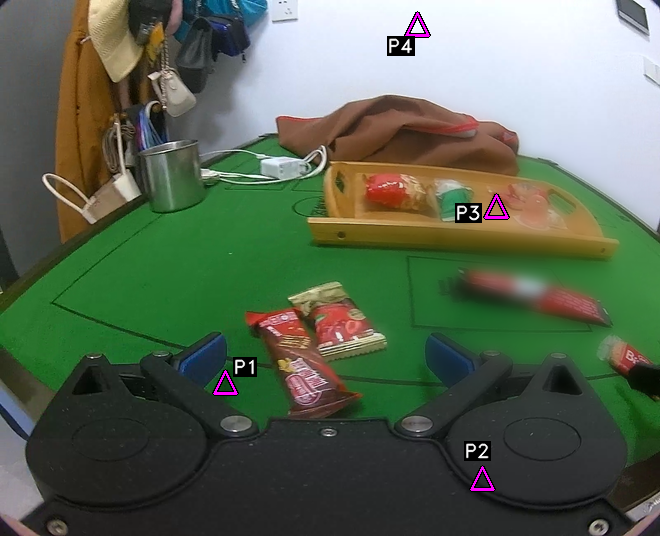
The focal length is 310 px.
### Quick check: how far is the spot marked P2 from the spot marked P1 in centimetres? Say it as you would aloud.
Fifteen centimetres

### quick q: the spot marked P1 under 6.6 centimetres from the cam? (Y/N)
N

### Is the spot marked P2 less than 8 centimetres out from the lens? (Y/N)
Y

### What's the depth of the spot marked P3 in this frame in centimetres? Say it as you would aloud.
Thirty-eight centimetres

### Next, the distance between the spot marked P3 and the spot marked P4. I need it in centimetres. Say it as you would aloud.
Seventy-four centimetres

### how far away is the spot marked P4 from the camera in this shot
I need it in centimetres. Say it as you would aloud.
Seventy-two centimetres

